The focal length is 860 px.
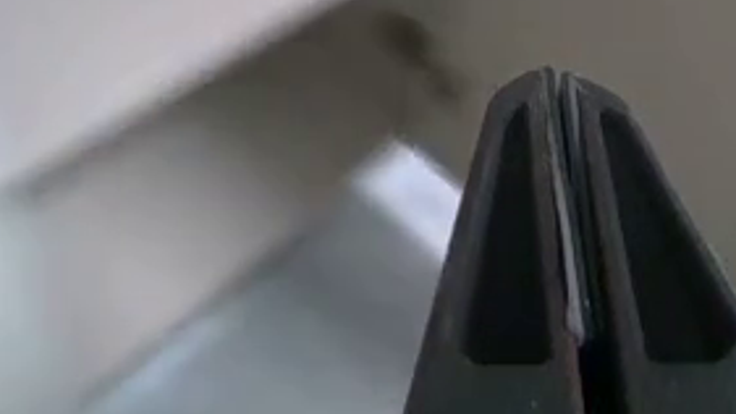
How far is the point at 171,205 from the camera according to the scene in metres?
0.757

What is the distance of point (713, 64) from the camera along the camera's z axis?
21.15 inches

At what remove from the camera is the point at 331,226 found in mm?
898

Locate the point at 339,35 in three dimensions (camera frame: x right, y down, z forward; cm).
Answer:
(-2.5, -16.4, 82.2)

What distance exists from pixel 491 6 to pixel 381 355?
0.366 m

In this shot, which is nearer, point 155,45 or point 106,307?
point 155,45

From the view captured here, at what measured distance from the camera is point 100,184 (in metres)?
0.750

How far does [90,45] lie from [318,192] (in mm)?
338

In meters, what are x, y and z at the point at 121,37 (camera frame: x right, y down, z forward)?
(-0.134, -0.094, 0.494)

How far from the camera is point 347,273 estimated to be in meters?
0.880

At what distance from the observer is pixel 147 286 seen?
71.9 centimetres

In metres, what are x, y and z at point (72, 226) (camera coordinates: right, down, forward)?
(-0.231, 0.014, 0.725)

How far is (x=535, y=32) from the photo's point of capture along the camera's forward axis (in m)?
0.634

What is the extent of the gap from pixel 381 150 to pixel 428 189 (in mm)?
128

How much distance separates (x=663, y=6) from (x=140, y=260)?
454mm

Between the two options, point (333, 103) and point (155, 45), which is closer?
point (155, 45)

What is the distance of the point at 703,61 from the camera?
54.1 centimetres

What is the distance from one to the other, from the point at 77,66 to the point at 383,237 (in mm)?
475

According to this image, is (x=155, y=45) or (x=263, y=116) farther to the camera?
(x=263, y=116)

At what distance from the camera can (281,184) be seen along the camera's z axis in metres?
0.792

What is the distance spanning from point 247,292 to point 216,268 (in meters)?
0.115
